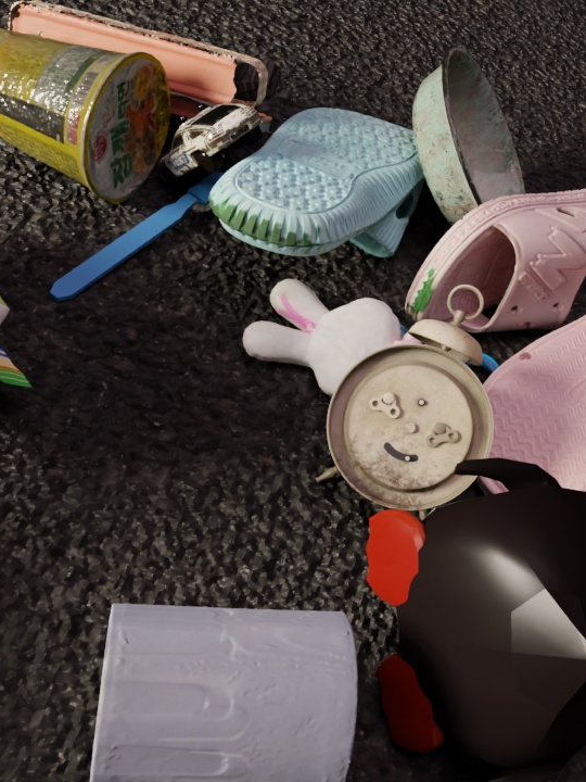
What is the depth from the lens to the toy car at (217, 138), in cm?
67.1
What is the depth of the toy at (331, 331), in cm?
63.3
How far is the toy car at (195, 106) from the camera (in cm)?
74.6
